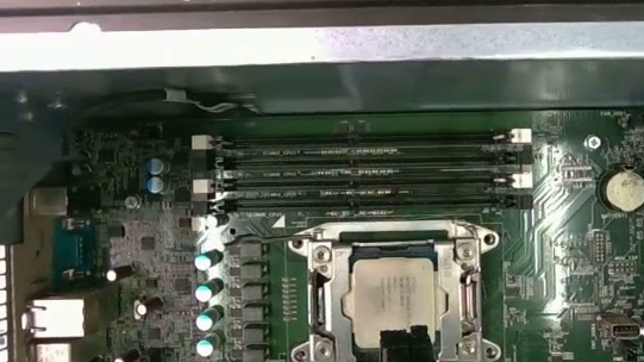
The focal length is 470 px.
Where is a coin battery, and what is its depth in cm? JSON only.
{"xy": [621, 188], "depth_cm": 22.6}
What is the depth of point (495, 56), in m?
0.084
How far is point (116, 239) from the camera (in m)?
0.233
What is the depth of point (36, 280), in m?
0.211
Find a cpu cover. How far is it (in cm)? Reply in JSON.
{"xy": [312, 287], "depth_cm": 22.6}
